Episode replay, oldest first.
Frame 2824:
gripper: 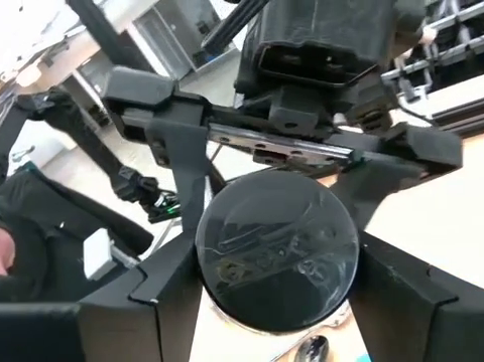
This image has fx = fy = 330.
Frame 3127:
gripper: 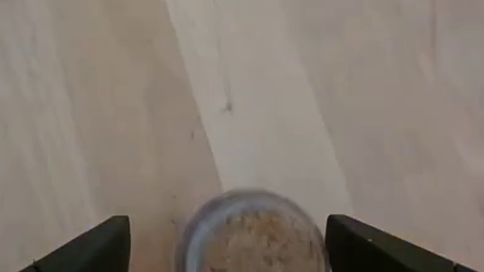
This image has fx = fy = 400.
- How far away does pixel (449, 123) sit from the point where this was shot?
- 17.4 cm.
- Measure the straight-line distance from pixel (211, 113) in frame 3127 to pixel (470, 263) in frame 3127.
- 11.5 cm.
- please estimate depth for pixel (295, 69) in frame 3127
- 16.9 cm.
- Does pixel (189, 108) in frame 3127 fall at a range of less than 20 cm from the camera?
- Yes.
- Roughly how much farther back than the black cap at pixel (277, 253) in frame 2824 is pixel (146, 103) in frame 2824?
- 6.5 cm.
